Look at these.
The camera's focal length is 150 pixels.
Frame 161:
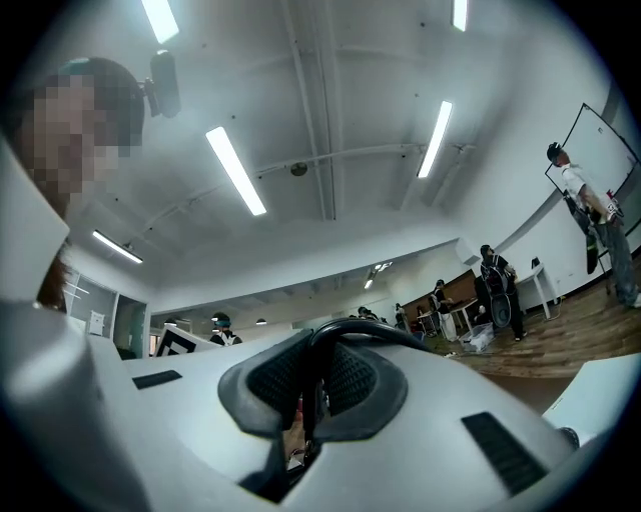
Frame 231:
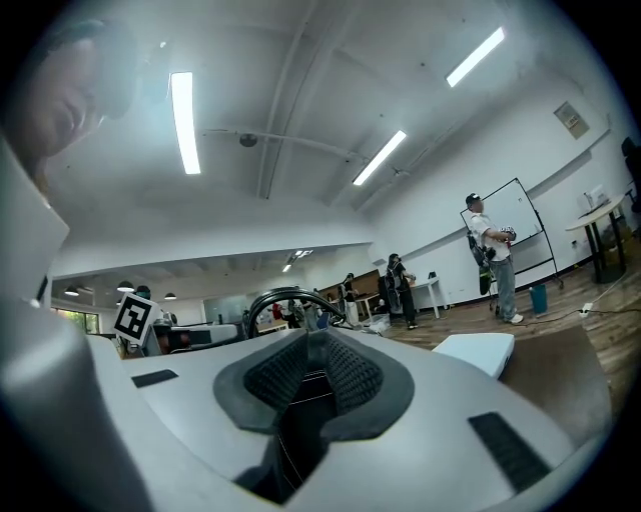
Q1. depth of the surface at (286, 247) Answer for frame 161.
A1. Along the camera's viewing axis, the surface at (286, 247) is 3.25 metres out.

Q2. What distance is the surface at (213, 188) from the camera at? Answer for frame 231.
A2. The surface at (213, 188) appears at a camera distance of 2.72 metres.

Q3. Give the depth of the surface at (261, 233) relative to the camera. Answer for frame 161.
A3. The surface at (261, 233) sits 3.49 metres from the camera.

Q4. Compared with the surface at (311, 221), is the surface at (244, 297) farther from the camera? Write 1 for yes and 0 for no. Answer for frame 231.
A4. 1

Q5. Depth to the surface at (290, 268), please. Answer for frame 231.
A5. The surface at (290, 268) sits 6.32 metres from the camera.

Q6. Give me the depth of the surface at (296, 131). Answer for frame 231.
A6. The camera sees the surface at (296, 131) at a depth of 1.98 metres.

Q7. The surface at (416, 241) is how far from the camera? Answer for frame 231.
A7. From where the picture was taken, the surface at (416, 241) is about 3.22 metres away.

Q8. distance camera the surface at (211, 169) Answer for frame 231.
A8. The distance between the lens and the surface at (211, 169) is 2.29 metres.

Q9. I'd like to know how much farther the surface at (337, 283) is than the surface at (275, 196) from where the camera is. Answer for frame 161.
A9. The extra depth of the surface at (337, 283) over the surface at (275, 196) is 3.10 metres.

